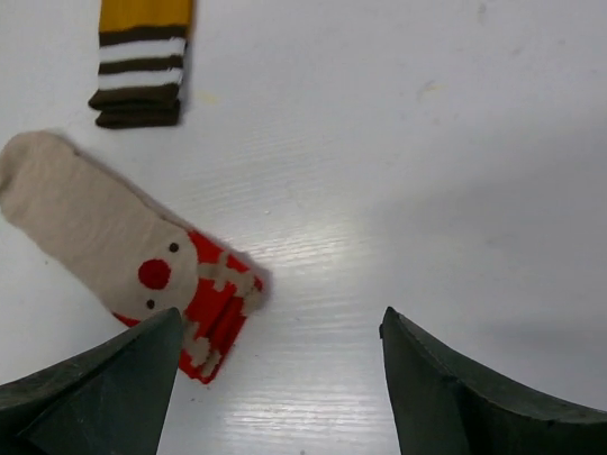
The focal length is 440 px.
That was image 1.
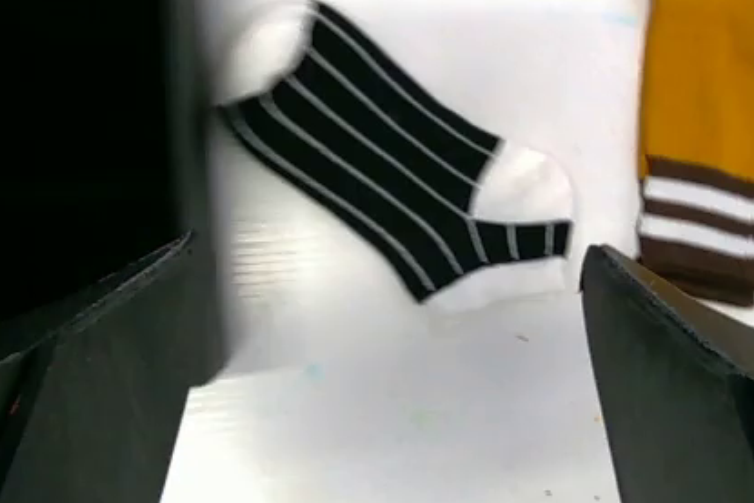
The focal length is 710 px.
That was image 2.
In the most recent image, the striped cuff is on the right.
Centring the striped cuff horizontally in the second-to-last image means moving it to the right.
